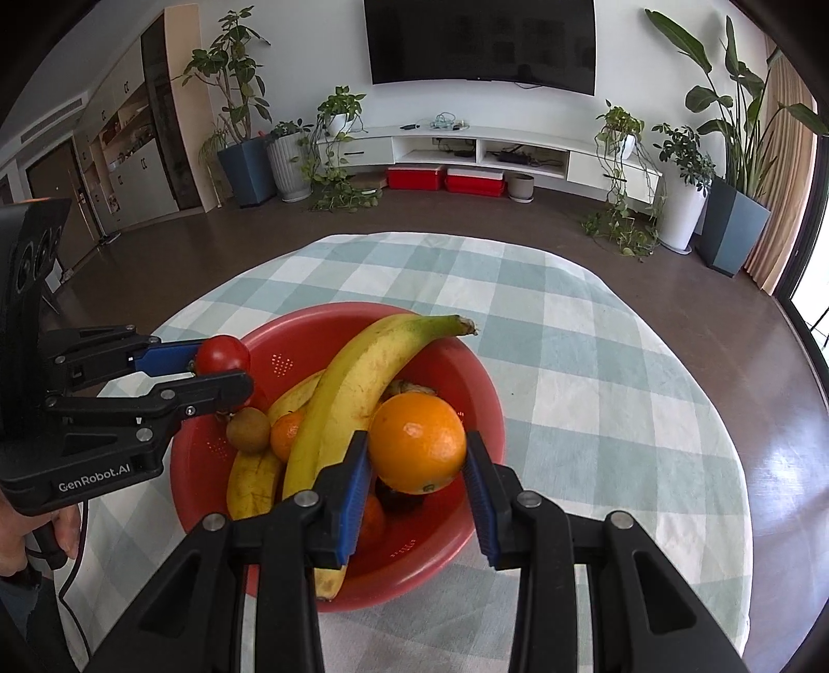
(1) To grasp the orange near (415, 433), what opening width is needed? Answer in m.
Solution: about 0.033 m
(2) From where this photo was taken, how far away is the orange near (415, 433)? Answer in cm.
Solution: about 10.1 cm
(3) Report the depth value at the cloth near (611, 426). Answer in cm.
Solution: about 20.2 cm
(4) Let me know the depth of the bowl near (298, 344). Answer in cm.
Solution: about 22.4 cm
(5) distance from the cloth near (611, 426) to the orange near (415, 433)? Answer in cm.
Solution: about 18.0 cm
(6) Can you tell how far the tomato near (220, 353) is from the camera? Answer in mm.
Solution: about 141 mm
